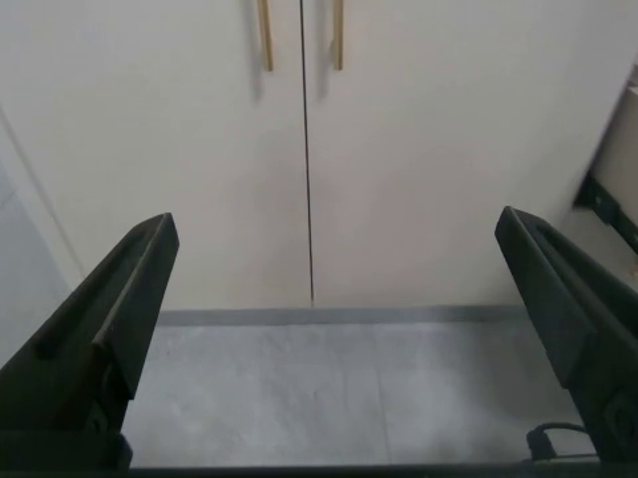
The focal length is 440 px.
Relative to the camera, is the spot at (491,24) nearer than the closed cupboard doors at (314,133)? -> Yes
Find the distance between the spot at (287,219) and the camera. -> 681 millimetres
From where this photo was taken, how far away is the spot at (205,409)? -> 786 millimetres
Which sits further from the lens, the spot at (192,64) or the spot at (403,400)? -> The spot at (403,400)
